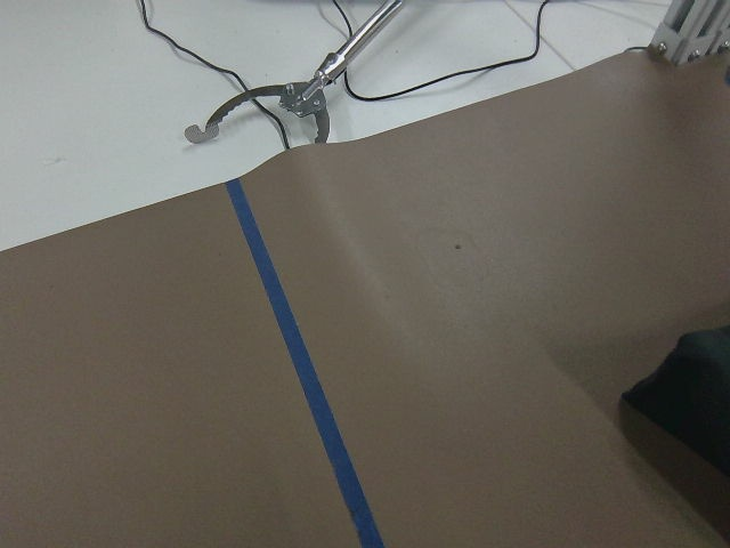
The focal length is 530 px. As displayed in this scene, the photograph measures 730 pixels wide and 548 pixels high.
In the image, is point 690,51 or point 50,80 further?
point 50,80

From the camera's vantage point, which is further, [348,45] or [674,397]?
[348,45]

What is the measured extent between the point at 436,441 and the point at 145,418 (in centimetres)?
15.9

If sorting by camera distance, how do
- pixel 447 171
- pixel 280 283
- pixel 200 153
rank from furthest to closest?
pixel 200 153 > pixel 447 171 > pixel 280 283

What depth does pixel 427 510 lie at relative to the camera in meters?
0.263

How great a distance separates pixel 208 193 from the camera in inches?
14.69

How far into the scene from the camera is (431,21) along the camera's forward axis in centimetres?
65.4

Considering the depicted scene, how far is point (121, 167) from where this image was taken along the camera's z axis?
0.526 meters

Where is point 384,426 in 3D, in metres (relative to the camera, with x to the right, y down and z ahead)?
(0.010, 0.080, 0.286)

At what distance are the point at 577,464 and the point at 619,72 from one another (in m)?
0.324

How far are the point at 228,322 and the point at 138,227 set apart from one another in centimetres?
10.1

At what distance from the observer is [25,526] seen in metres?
0.262

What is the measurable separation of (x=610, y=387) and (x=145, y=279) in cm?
28.6

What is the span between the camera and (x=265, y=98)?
1.889 feet

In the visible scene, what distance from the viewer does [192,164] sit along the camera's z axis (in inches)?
20.79

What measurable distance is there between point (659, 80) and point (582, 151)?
0.110m

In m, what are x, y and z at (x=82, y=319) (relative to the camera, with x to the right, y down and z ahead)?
(-0.172, 0.026, 0.323)

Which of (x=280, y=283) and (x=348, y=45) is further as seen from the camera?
(x=348, y=45)

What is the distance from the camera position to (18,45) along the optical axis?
63.4 cm

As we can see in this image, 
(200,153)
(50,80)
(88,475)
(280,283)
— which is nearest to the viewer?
(88,475)

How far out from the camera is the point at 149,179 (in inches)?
20.39

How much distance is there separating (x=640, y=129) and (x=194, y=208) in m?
0.334

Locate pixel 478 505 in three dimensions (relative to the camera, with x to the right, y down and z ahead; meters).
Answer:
(0.056, 0.114, 0.264)
